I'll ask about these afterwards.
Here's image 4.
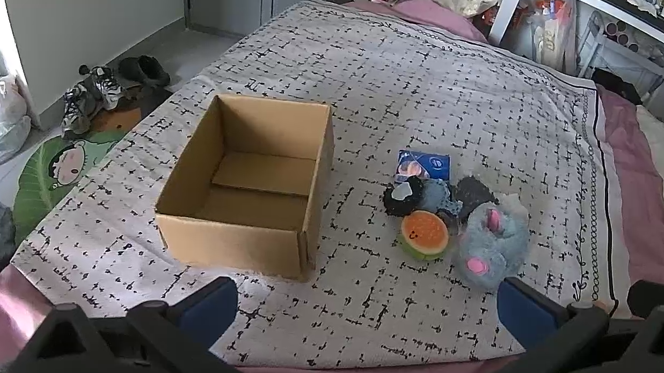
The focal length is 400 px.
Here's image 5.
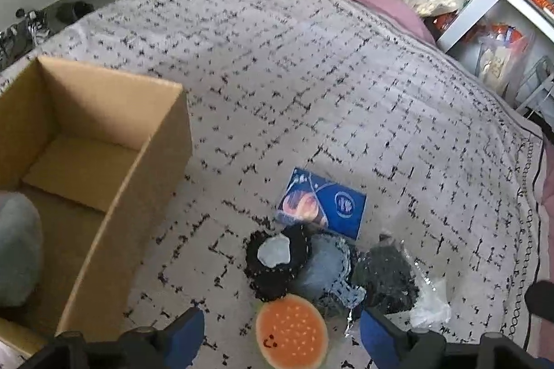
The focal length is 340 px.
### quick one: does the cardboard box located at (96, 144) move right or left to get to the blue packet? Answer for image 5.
right

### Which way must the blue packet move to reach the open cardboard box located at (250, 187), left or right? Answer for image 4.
left

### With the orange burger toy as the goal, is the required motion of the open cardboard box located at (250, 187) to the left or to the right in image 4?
right

